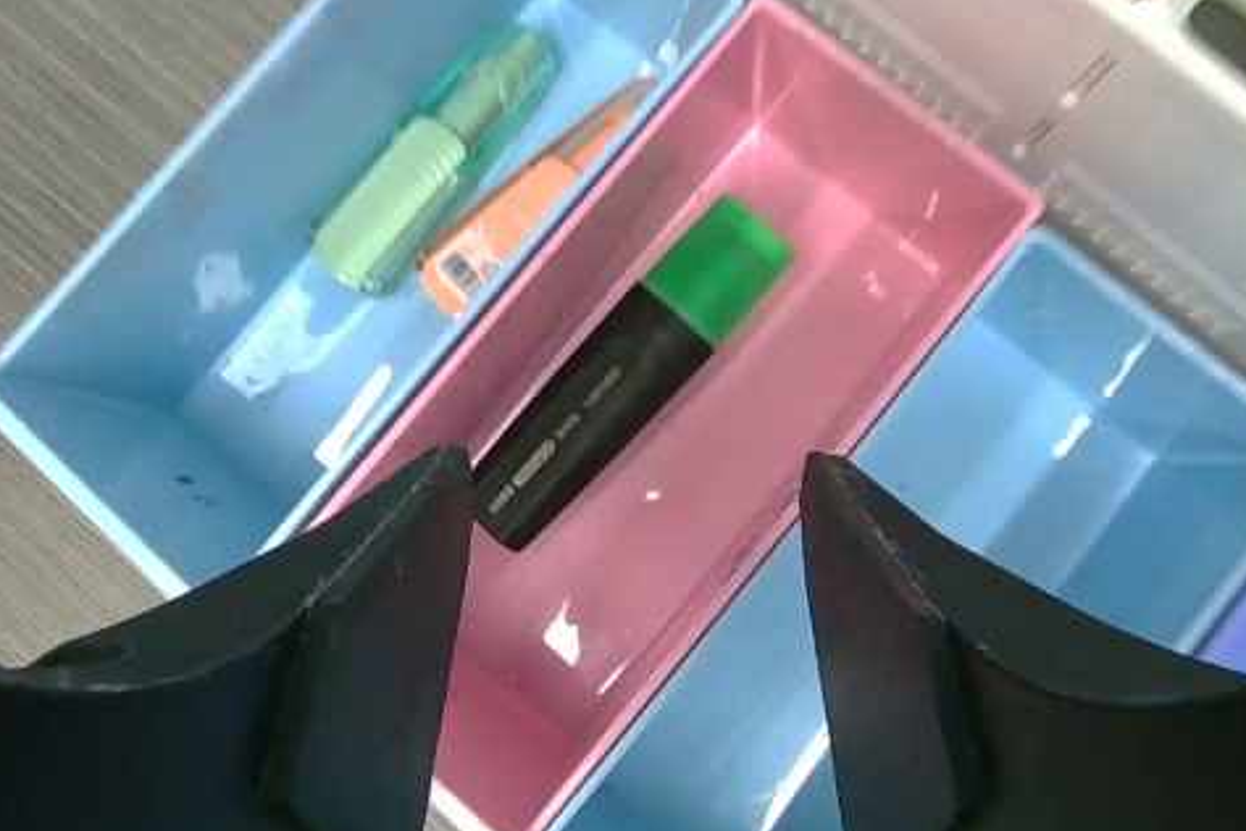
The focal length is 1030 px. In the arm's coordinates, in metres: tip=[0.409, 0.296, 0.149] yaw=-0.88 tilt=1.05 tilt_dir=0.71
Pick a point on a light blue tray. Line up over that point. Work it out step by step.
Light blue tray: at (177, 382)
Where the gripper would land: (657, 506)
Gap right in the picture ~ -0.127 m
Gap up in the picture ~ 0.032 m
Picture right, in the arm's axes = (cos(yaw), sin(yaw)) = (cos(-0.88), sin(-0.88)) = (0.637, -0.771)
Picture up, in the arm's axes = (-sin(yaw), cos(yaw)) = (0.771, 0.637)
Move = gap right * picture right + gap up * picture up = -0.127 * (0.637, -0.771) + 0.032 * (0.771, 0.637) = (-0.056, 0.118) m
Goal = tip + move = (0.409, 0.296) + (-0.056, 0.118) = (0.353, 0.414) m
Distance to move = sqrt((-0.056)**2 + 0.118**2) = 0.131 m
Lined up before moving (within 0.02 m)? 0.131 >= 0.02, so no
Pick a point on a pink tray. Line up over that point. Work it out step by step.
Pink tray: at (900, 216)
Where the gripper would land: (657, 506)
Gap right in the picture ~ 0.062 m
Gap up in the picture ~ 0.073 m
Picture right, in the arm's axes = (cos(yaw), sin(yaw)) = (cos(-0.88), sin(-0.88)) = (0.637, -0.771)
Picture up, in the arm's axes = (-sin(yaw), cos(yaw)) = (0.771, 0.637)
Move = gap right * picture right + gap up * picture up = 0.062 * (0.637, -0.771) + 0.073 * (0.771, 0.637) = (0.096, -0.001) m
Goal = tip + move = (0.409, 0.296) + (0.096, -0.001) = (0.505, 0.295) m
Distance to move = sqrt(0.096**2 + (-0.001)**2) = 0.096 m
Lined up before moving (within 0.02 m)? 0.096 >= 0.02, so no
